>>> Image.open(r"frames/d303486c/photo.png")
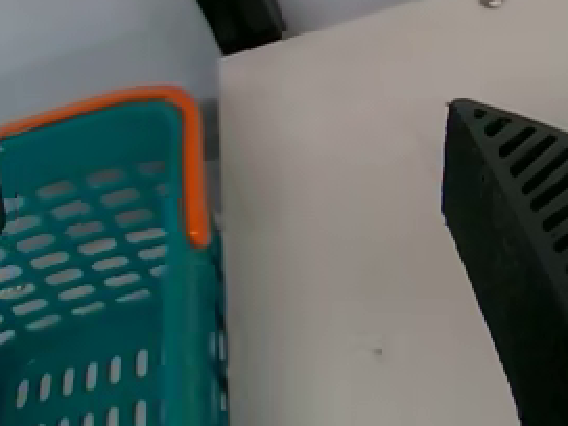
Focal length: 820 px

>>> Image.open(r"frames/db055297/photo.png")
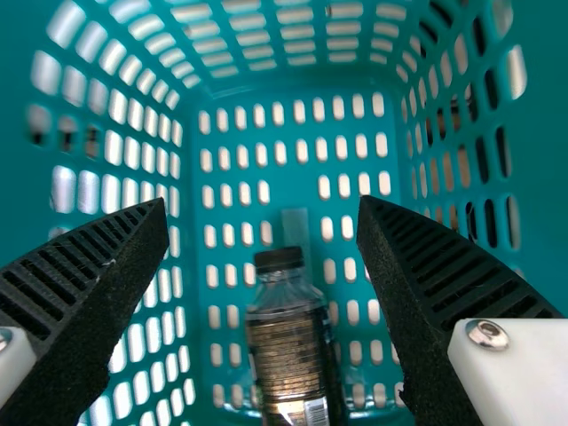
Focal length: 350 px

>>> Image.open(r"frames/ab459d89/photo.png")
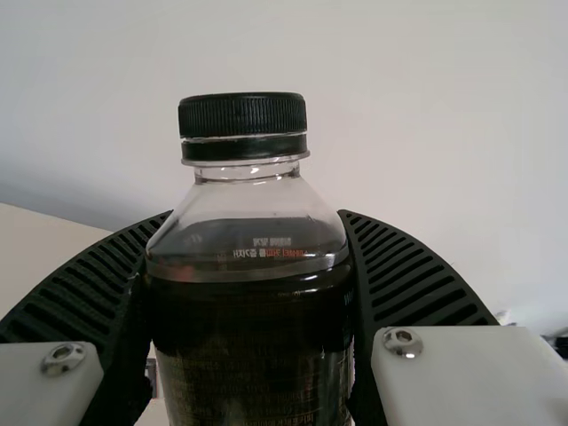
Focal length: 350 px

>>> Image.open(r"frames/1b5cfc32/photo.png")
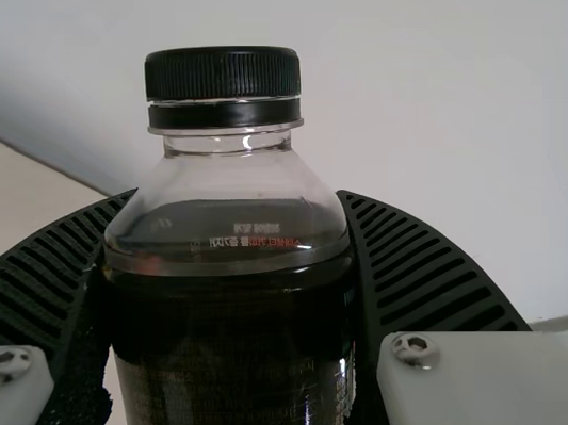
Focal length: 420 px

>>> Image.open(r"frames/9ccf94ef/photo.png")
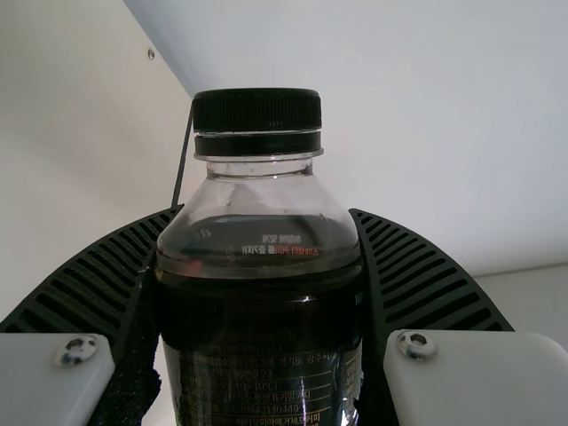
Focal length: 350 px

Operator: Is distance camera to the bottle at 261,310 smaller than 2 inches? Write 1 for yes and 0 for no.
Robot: 0
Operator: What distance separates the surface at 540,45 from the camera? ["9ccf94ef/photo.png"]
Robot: About 18.6 inches
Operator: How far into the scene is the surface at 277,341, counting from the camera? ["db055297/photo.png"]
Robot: About 9.6 inches
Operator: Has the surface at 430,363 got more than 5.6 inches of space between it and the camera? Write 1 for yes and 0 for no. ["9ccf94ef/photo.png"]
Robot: 0
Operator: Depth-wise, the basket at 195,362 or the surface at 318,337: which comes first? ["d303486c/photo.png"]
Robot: The basket at 195,362
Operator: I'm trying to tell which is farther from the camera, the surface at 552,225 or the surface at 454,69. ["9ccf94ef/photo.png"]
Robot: The surface at 552,225
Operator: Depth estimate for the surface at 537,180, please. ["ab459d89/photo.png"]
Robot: About 28.2 inches
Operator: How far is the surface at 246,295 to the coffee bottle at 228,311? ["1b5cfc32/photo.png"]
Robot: About 0.2 inches
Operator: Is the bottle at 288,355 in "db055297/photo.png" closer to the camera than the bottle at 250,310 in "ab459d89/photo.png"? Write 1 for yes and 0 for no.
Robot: 0
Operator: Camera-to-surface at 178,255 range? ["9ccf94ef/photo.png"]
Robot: About 3.6 inches
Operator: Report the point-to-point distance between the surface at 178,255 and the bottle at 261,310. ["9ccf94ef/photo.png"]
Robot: About 1.1 inches
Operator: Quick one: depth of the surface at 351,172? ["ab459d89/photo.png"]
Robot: About 24.4 inches
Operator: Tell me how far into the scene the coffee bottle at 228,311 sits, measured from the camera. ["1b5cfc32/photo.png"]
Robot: About 3.2 inches
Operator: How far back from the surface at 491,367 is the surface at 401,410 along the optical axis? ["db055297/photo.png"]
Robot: About 9.3 inches
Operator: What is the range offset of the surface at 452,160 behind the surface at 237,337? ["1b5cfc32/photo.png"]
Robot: About 21.1 inches
